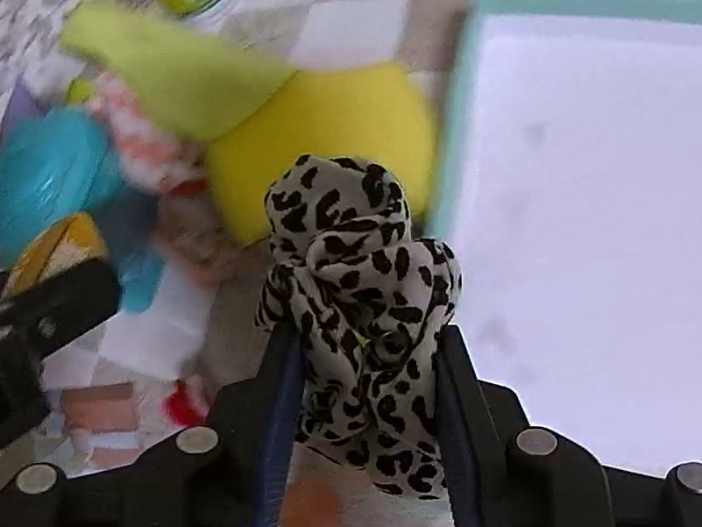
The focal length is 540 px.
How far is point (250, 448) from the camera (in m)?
0.076
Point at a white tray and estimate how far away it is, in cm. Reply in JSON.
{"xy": [698, 238], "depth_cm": 19.7}
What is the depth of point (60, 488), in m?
0.063
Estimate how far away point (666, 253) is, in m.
0.200
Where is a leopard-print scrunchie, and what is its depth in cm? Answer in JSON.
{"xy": [358, 279], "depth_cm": 11.4}
